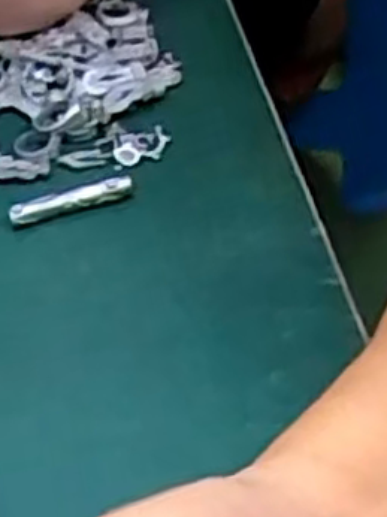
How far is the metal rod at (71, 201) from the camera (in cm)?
46.9
